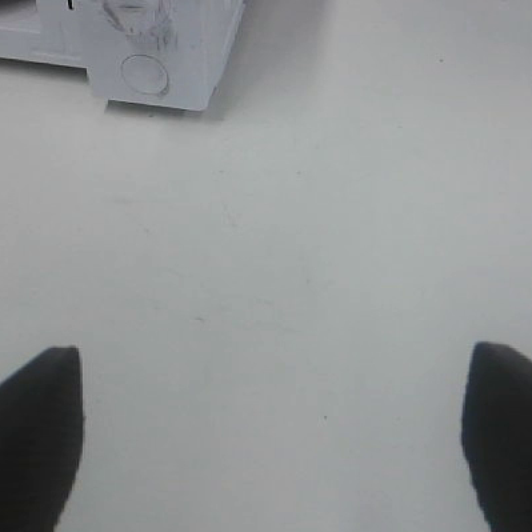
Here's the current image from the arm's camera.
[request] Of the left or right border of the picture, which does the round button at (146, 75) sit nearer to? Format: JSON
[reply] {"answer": "left"}
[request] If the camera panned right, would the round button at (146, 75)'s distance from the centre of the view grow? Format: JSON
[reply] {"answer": "yes"}
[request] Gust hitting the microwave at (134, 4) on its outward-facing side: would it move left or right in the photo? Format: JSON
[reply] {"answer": "right"}
